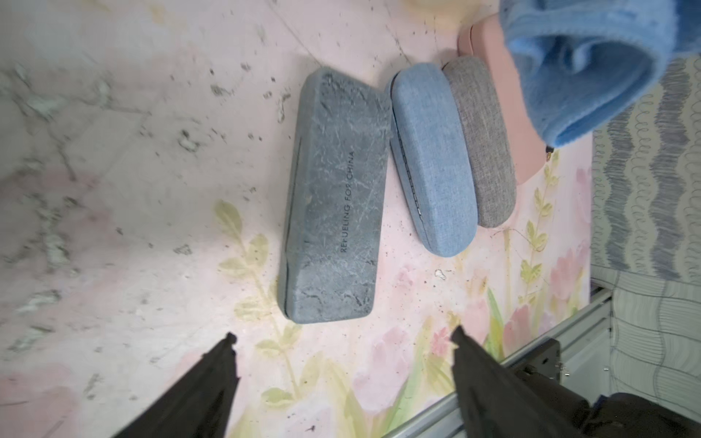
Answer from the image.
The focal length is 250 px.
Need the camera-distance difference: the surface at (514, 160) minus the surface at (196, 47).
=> My estimate is 11.6 cm.
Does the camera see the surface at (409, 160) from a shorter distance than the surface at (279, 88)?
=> No
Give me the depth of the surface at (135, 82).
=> Its depth is about 14.0 cm.
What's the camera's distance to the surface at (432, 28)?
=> I'd say 23.8 cm.
